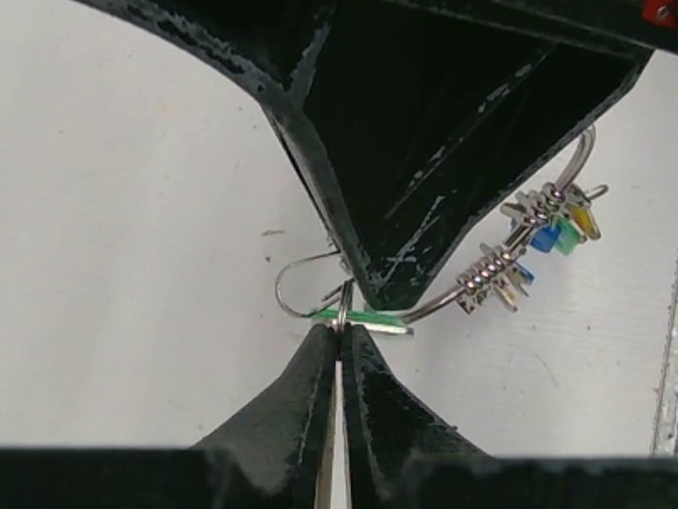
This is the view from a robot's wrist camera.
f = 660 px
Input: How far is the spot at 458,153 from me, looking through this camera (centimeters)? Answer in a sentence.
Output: From where the picture was taken, the spot at 458,153 is about 13 cm away.
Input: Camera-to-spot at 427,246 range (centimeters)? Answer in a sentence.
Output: The estimated depth of the spot at 427,246 from the camera is 14 cm.
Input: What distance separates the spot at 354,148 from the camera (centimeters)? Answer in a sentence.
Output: Looking through the camera, the spot at 354,148 is about 12 cm away.
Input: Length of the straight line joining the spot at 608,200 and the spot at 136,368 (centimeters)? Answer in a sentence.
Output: Measured point to point, the spot at 608,200 and the spot at 136,368 are 30 cm apart.
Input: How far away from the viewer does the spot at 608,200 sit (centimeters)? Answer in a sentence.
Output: Looking through the camera, the spot at 608,200 is about 37 cm away.
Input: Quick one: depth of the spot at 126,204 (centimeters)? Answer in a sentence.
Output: The spot at 126,204 appears at a camera distance of 43 cm.
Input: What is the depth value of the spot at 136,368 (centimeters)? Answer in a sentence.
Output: The camera sees the spot at 136,368 at a depth of 42 cm.
